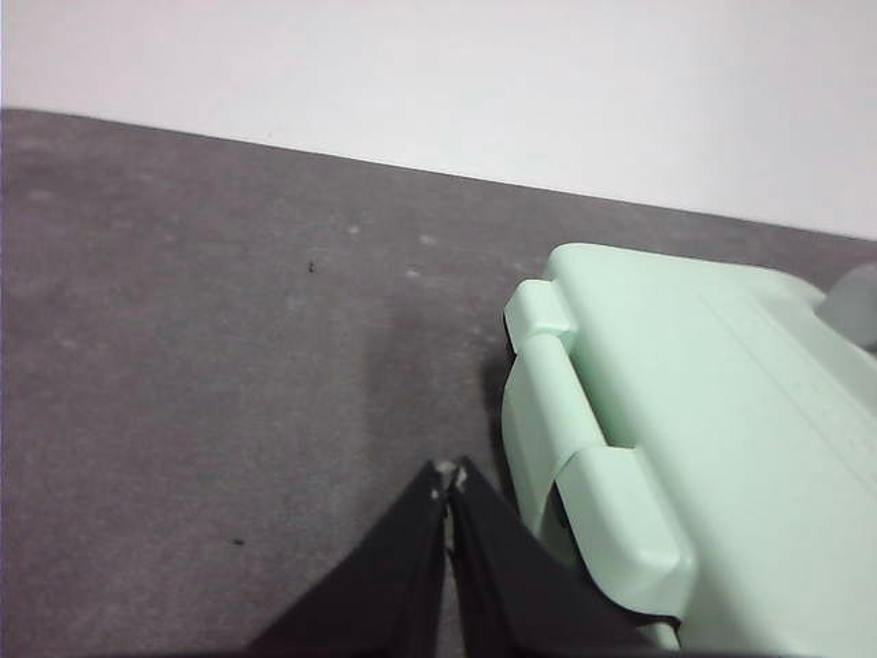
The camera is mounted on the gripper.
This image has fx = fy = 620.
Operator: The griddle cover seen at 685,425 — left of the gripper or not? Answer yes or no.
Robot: no
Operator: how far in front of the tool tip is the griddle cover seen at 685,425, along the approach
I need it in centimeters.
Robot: roughly 7.8 cm
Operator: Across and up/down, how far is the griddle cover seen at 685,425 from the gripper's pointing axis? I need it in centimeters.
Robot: right: 8.3 cm; down: 3.6 cm
